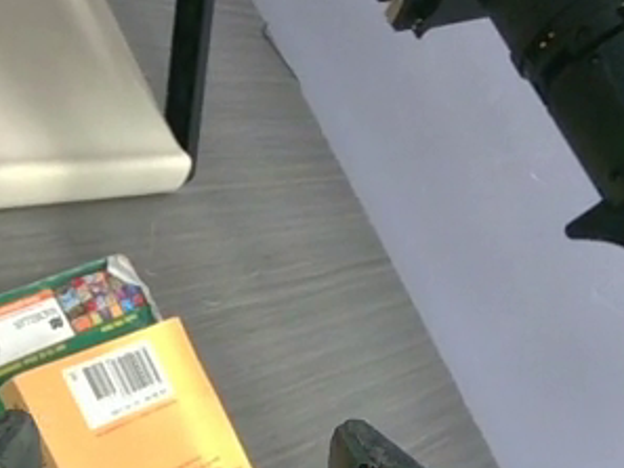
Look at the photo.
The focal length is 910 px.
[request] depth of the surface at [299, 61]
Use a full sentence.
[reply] The surface at [299, 61] is at a depth of 32.9 inches.
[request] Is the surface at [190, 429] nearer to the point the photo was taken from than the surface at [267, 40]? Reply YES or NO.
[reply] YES.
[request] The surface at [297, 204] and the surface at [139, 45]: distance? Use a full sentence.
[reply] The surface at [139, 45] lies at a distance from the surface at [297, 204] of about 6.7 inches.
